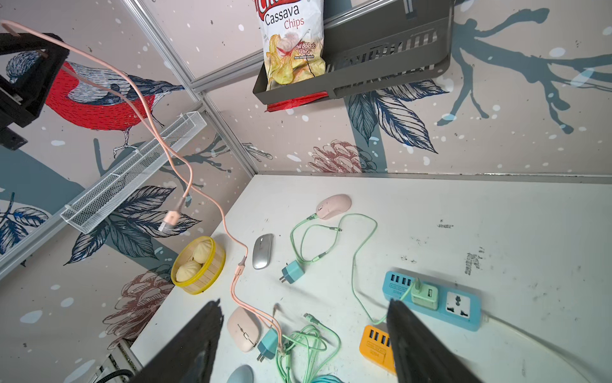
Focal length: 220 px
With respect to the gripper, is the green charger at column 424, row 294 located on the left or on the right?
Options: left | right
right
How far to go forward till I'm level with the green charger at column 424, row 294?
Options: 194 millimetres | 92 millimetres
194 millimetres
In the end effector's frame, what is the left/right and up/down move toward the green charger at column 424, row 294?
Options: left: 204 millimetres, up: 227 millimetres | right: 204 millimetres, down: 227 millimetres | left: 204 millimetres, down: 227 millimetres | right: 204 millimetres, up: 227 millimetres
right: 204 millimetres, down: 227 millimetres
